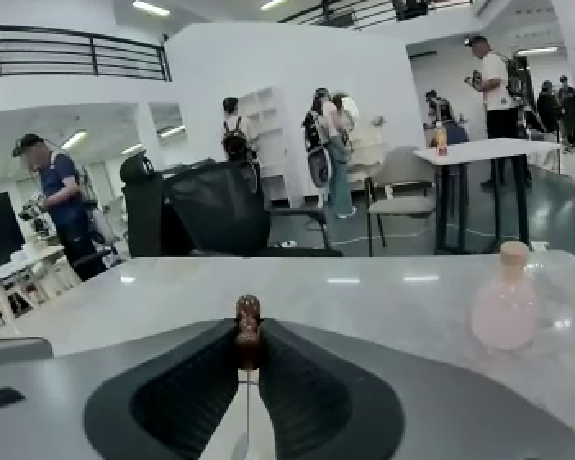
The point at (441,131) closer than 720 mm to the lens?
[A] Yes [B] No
B

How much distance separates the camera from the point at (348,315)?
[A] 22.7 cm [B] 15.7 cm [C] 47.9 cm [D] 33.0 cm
D

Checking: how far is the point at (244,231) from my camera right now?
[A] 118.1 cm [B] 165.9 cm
A

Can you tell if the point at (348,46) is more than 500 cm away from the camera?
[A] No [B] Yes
A

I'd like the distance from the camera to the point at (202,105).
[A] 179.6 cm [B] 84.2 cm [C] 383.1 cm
C

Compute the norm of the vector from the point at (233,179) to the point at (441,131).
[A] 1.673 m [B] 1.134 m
B

